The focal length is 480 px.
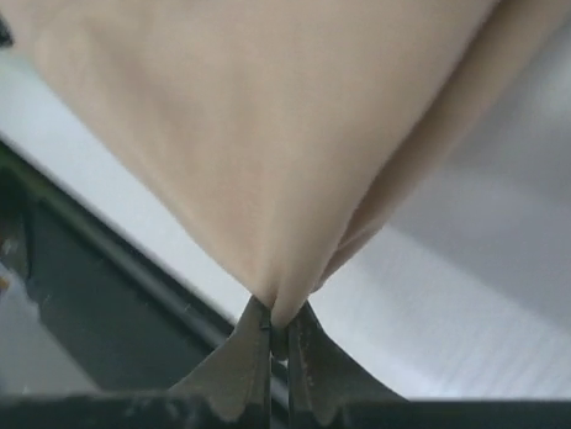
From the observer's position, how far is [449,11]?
140 millimetres

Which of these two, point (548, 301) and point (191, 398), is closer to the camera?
point (191, 398)

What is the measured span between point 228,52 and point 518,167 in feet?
0.379

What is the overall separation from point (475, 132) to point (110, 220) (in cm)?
24.0

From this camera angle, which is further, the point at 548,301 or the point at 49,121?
the point at 49,121

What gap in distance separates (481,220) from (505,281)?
0.024m

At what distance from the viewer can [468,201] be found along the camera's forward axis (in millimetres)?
171

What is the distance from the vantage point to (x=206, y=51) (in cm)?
20.0

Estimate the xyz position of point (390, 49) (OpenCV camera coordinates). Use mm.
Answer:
(32, -51, 152)

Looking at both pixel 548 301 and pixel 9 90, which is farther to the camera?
pixel 9 90

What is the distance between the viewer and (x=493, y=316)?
0.175m

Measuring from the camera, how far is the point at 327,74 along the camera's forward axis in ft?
0.543

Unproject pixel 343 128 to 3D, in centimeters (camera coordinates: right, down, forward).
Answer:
(1.9, -2.9, 16.2)

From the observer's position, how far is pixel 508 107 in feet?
0.510

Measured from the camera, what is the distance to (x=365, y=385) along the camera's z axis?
0.078 meters

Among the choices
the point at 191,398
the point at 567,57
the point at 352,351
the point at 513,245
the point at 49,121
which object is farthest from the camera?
the point at 49,121

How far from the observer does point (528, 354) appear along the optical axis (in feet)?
0.558

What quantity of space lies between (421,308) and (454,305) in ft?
0.046

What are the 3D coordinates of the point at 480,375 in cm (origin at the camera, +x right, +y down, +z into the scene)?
(7.6, 6.2, 18.2)

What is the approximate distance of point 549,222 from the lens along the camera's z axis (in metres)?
0.156

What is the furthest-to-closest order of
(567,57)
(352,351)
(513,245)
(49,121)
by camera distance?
(49,121) > (352,351) > (513,245) > (567,57)

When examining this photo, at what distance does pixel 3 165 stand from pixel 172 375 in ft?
0.754
